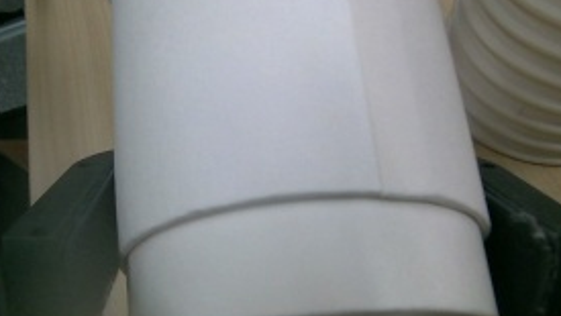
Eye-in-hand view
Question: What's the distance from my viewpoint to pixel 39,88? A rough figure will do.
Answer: Pixel 39,88 sits about 24 centimetres away.

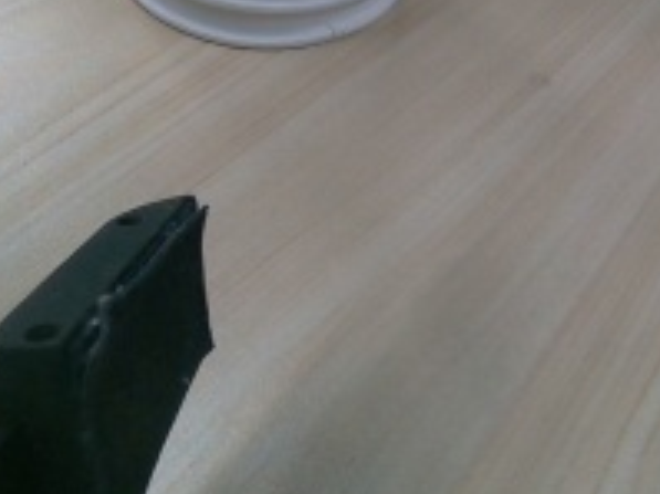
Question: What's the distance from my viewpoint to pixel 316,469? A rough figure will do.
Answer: Pixel 316,469 sits about 13 centimetres away.

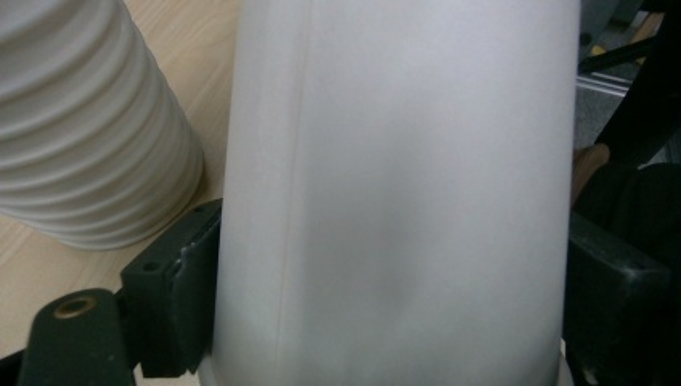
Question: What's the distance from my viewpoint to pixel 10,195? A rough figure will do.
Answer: Pixel 10,195 sits about 12 centimetres away.

